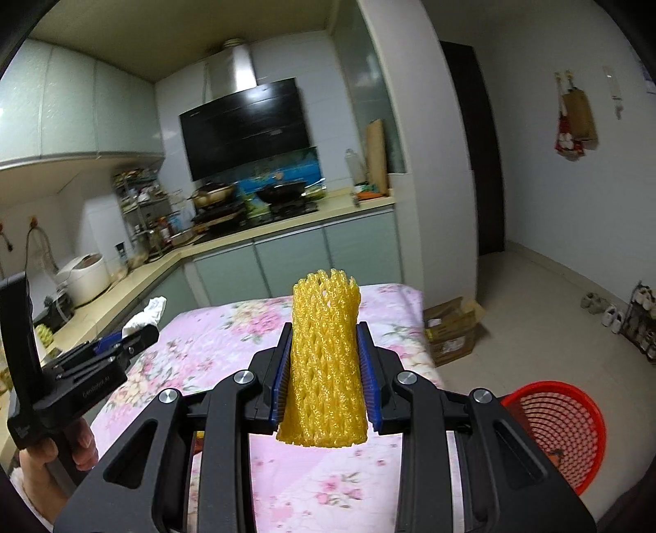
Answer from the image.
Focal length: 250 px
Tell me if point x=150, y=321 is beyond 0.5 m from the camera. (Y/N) N.
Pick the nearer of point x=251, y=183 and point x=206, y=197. Between point x=251, y=183 and point x=206, y=197, the one closer to the camera is point x=206, y=197.
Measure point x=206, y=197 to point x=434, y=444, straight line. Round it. The vector from point x=206, y=197 to point x=434, y=444 has a length of 1.5 m.
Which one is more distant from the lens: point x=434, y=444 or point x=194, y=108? Of point x=434, y=444 and point x=194, y=108, the more distant from the viewpoint is point x=194, y=108.
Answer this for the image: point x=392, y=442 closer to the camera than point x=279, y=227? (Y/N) Y.
